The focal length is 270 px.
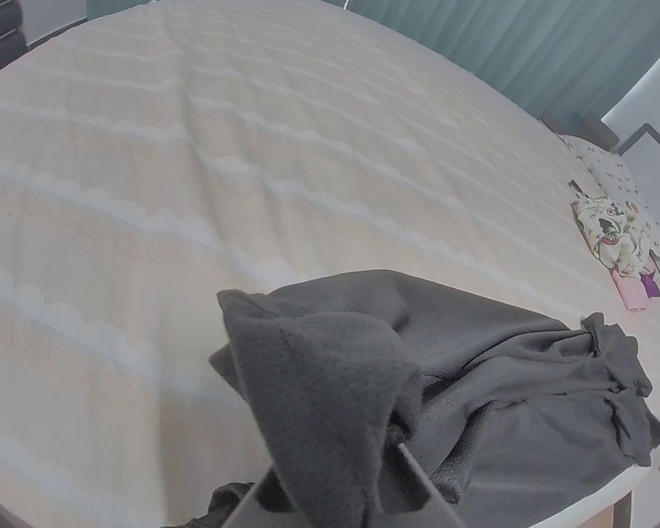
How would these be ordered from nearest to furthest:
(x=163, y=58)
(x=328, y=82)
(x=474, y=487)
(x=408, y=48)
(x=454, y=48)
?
(x=474, y=487)
(x=163, y=58)
(x=328, y=82)
(x=408, y=48)
(x=454, y=48)

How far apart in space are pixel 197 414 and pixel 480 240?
0.282 meters

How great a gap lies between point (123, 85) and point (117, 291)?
0.734ft

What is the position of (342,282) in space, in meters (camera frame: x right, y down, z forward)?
(0.007, 0.010, 0.152)

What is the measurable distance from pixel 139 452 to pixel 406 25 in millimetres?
1679

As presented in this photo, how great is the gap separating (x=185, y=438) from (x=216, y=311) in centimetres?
6.4

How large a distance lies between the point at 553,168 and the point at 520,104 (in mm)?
1093

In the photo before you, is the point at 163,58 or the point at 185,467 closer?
the point at 185,467

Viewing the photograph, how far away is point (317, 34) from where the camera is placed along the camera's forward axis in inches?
18.46

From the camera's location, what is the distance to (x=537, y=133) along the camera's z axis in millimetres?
800

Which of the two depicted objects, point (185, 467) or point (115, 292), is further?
point (115, 292)

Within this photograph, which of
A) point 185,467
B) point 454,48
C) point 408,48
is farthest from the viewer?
point 454,48

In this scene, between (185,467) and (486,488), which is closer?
(185,467)

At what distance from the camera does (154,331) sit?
119mm

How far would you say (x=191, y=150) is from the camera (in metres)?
0.185

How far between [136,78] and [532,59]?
1.794 m

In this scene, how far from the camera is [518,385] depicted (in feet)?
0.508

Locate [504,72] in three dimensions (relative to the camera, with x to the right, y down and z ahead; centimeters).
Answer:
(95.2, -106.8, 113.6)

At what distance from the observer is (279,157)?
21.4 centimetres

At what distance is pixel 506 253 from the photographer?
26.7 cm

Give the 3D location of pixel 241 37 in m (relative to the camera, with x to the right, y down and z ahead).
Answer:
(-0.142, -0.357, 0.343)

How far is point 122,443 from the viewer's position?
0.089m

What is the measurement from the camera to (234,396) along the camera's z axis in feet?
0.386
